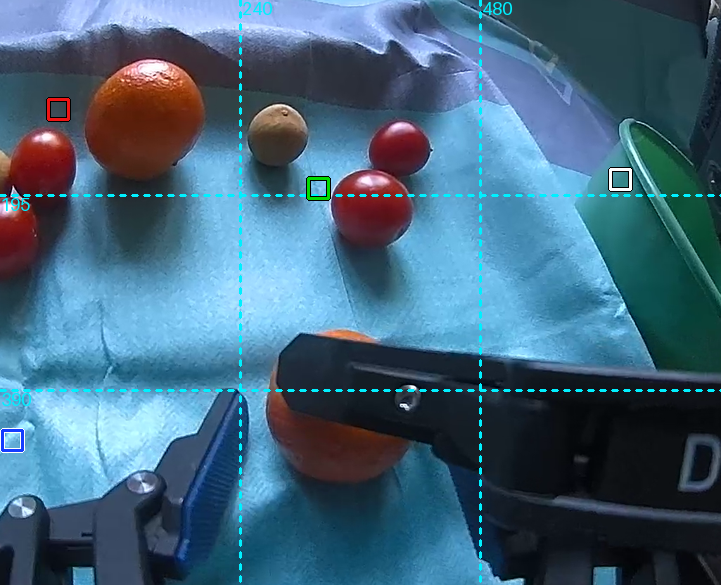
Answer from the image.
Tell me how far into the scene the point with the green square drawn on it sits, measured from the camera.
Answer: Its depth is about 7 in.
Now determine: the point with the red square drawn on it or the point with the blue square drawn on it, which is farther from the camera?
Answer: It would be the point with the red square drawn on it.
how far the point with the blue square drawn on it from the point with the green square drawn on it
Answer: That's roughly 6 in.
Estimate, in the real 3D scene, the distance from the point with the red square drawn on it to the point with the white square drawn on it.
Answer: Close to 10 in.
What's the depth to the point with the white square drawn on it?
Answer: 7 in or so.
